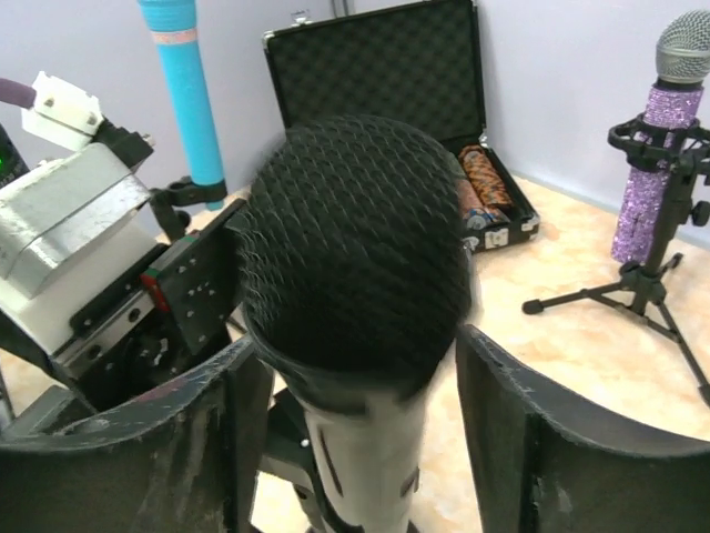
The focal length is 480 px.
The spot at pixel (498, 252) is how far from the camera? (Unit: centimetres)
60.7 cm.

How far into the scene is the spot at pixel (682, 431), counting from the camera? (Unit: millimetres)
402 mm.

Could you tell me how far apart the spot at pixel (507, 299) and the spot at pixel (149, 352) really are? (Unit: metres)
0.434 m.

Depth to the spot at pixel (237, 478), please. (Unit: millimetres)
104 mm.

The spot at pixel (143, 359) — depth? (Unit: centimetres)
19.9 cm.

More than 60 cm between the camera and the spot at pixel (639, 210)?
Nope.

